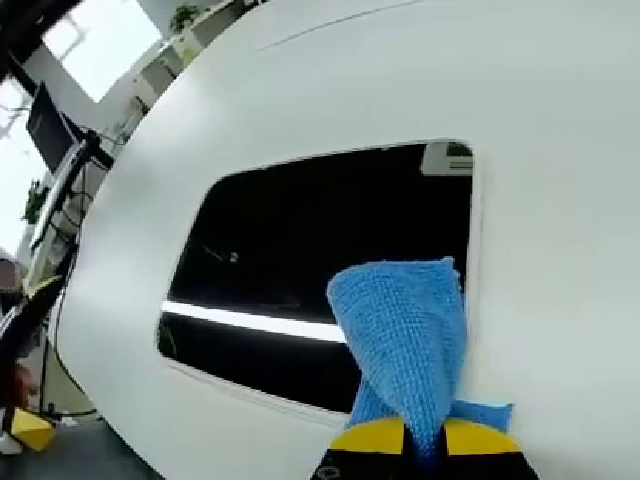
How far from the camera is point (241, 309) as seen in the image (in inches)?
7.51

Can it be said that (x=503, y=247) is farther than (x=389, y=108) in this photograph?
No

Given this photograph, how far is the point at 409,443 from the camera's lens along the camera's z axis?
0.266ft

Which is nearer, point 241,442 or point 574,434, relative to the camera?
point 574,434

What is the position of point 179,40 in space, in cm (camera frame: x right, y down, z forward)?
(-189.7, -242.1, 320.3)

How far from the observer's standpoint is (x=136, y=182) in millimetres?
427

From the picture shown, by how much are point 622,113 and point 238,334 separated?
280 mm

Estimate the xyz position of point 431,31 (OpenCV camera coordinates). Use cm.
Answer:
(9.4, -21.2, 26.4)

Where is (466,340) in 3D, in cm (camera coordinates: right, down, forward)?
(5.7, 4.0, 11.5)

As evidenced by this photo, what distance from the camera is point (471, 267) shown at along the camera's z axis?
0.13 m

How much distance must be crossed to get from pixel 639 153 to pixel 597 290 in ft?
0.32

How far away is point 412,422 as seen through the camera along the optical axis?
0.273 feet

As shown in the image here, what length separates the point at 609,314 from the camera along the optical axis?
93 millimetres

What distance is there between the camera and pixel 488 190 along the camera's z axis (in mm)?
151

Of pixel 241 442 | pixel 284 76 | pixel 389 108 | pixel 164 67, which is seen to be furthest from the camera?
pixel 164 67

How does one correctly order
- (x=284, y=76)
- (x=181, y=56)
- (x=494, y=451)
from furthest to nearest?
(x=181, y=56)
(x=284, y=76)
(x=494, y=451)

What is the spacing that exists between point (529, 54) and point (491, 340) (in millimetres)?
227

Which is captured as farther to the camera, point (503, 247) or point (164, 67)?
point (164, 67)

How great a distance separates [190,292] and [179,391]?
0.232 ft

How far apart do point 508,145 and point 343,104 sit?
0.462 feet

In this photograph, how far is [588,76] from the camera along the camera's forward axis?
154 mm

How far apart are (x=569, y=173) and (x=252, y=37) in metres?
0.65

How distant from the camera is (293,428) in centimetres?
14.3
